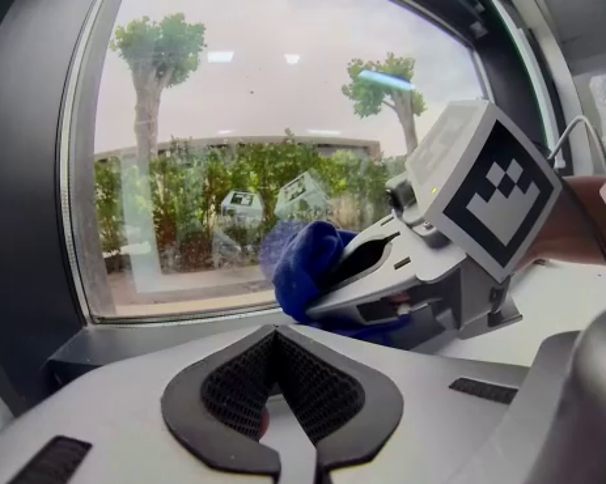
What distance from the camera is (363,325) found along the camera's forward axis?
15.6 centimetres

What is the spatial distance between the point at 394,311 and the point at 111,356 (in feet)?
0.81

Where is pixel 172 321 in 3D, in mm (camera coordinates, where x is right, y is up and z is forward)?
(-146, -95, 188)

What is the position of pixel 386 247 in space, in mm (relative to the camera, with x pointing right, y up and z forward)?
(66, -5, 152)

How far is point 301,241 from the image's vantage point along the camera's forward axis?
0.17 metres

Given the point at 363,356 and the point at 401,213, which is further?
the point at 401,213

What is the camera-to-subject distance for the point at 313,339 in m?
0.09

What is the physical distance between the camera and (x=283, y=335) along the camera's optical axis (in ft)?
0.32

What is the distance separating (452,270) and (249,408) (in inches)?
4.87

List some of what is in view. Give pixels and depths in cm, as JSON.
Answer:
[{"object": "cloth", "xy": [305, 267], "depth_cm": 16.5}]

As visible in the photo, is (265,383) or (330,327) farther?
(330,327)

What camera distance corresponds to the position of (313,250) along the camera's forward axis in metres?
0.17

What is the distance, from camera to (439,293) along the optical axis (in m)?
0.13

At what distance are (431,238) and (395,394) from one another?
0.310ft

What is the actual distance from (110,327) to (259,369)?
202mm

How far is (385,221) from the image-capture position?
7.28 inches

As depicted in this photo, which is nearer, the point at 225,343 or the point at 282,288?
the point at 225,343

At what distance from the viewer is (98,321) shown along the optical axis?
0.494ft
